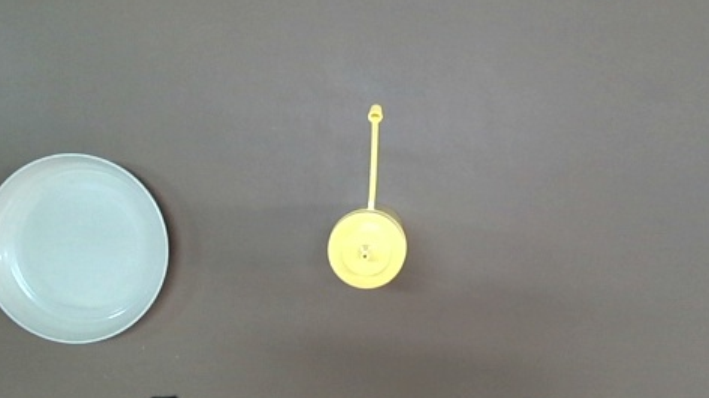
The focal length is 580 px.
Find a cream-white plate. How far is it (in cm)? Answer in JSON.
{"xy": [75, 250], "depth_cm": 61.5}
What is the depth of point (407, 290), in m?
0.623
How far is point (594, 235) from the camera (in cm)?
62.2
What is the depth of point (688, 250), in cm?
62.3
